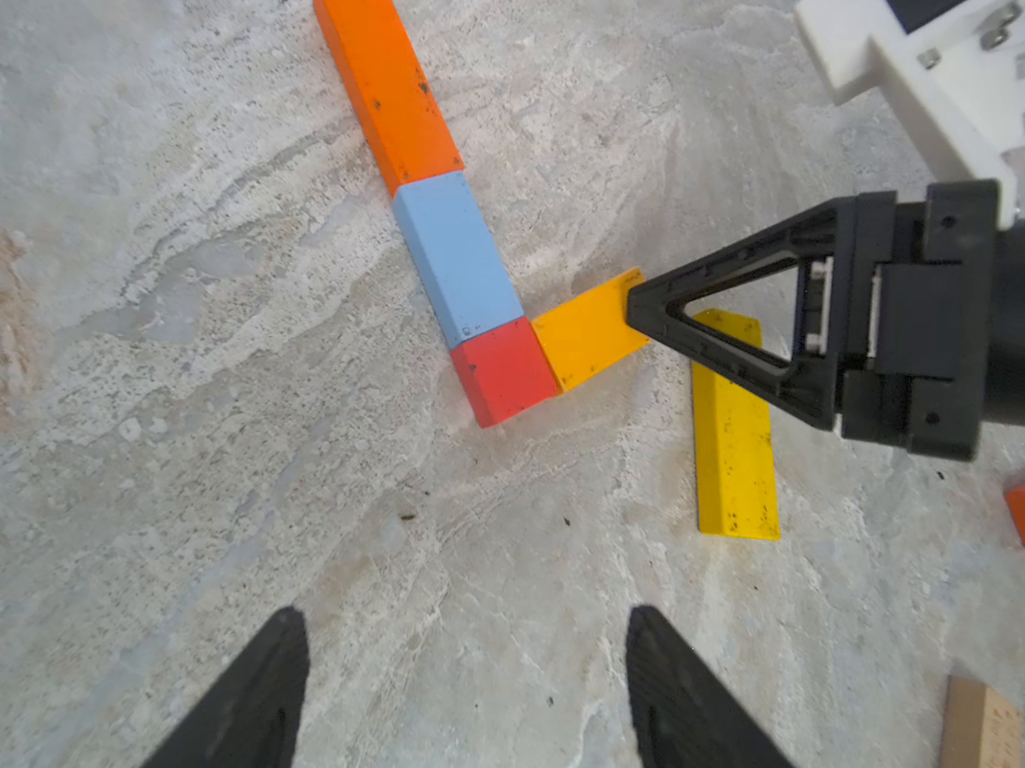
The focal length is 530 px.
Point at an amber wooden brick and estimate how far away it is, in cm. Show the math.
Position in the image: (585, 330)
Edges: (582, 294), (617, 362)
Size in pixels = sqrt((617 - 582)**2 + (362 - 294)**2) = 76 px
Real size ~ 2.9 cm
Depth = focal length * real size / size in pixels = 530 * 2.9 / 76 = 20.2 cm
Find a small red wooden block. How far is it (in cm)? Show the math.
Position in the image: (503, 367)
Edges: (486, 332), (522, 411)
Size in pixels = sqrt((522 - 486)**2 + (411 - 332)**2) = 87 px
Real size ~ 3.0 cm
Depth = focal length * real size / size in pixels = 530 * 3.0 / 87 = 18.3 cm
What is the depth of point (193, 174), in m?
0.19
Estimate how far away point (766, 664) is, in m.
0.21
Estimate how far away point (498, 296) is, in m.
0.20
